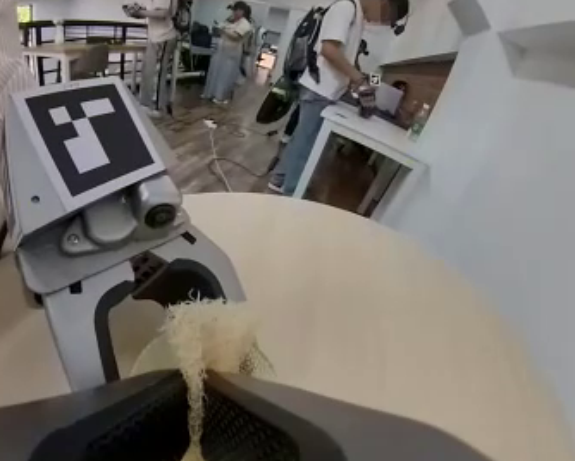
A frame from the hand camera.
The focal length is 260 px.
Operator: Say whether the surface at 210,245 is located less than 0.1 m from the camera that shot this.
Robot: no
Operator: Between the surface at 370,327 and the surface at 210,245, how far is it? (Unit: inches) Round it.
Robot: approximately 9 in
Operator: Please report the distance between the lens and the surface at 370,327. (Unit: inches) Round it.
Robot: approximately 12 in
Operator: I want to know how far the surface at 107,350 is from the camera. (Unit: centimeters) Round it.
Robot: approximately 9 cm
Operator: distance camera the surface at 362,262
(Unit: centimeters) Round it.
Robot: approximately 41 cm
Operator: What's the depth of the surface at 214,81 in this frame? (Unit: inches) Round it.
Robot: approximately 122 in
